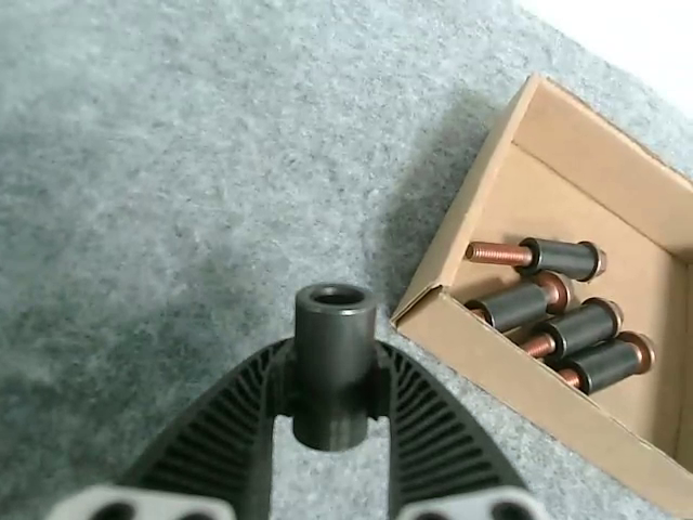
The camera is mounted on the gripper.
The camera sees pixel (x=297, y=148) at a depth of nine inches.
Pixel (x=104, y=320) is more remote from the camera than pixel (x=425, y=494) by three inches.
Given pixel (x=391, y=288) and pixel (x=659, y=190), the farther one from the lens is pixel (x=659, y=190).
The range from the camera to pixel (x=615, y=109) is fourteen inches.
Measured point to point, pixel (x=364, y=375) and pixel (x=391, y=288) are four inches apart.
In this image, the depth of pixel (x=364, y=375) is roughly four inches.
